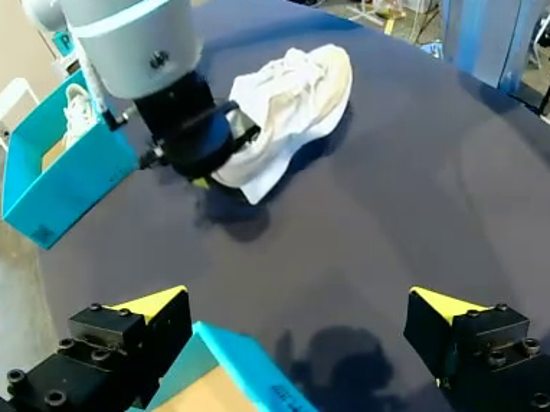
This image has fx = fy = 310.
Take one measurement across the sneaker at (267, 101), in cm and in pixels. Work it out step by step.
Physical size ≈ 13.4 cm
Endpoints: (243, 76), (306, 143)
Size in the image = sqrt((306 - 243)^2 + (143 - 76)^2) = 92 px
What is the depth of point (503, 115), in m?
0.486
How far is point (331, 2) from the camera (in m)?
2.451
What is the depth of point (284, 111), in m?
0.392
